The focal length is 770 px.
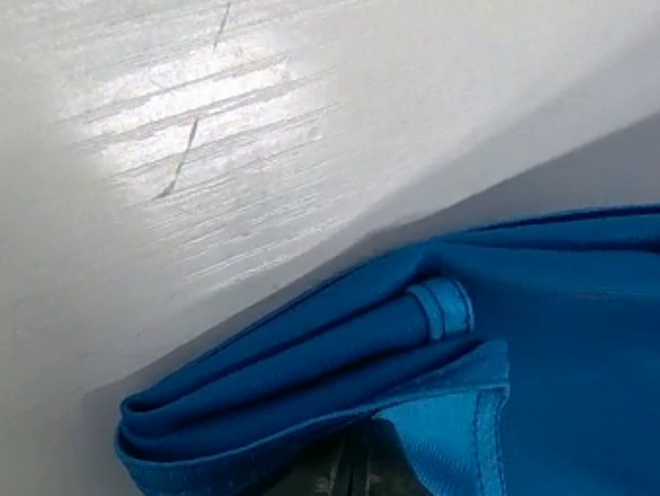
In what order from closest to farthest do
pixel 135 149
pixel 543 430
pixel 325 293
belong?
pixel 135 149 < pixel 325 293 < pixel 543 430

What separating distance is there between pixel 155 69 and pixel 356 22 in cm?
3.1

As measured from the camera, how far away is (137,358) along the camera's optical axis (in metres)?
0.118

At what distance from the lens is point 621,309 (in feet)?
0.450

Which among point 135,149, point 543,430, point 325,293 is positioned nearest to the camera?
point 135,149

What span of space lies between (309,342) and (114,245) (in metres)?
0.035

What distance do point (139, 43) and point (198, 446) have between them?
58 mm

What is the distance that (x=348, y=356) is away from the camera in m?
0.126

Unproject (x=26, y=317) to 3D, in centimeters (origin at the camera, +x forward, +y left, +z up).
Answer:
(10.7, 4.1, -1.0)

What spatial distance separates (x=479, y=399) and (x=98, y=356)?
0.234ft

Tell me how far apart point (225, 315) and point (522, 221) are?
0.060 meters

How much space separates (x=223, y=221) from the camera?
11.7cm

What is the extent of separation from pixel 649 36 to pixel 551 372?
0.223 feet

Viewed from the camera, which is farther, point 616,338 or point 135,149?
point 616,338

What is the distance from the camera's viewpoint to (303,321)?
0.126 m

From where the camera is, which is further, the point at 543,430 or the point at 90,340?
the point at 543,430

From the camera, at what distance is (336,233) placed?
0.129m

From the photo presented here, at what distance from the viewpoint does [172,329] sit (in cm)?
12.0

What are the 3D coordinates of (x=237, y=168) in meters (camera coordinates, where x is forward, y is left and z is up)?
(0.115, 0.013, 0.011)

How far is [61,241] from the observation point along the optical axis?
10.5cm

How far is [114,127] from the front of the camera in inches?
4.06

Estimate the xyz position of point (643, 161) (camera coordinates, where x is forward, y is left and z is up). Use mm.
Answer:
(165, -68, 19)
